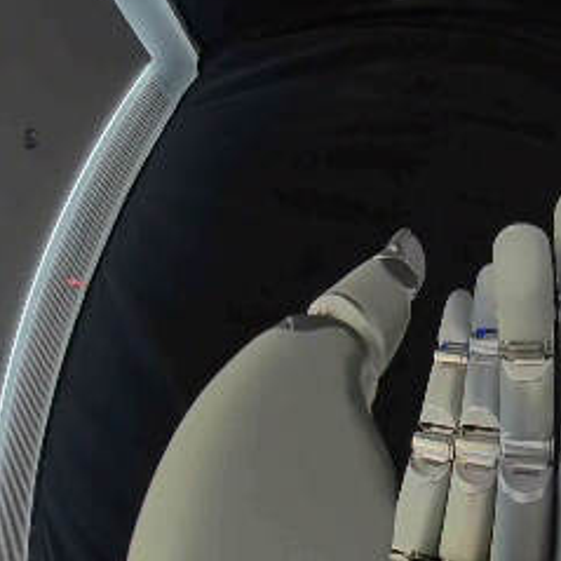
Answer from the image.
| 3D dist pixel (505,106) to pixel (188,221) (centimetres) | 97.3 |
| pixel (505,106) depth from viewpoint (centimetres) | 69.7 |
| camera depth of pixel (512,57) (centimetres) | 77.9 |
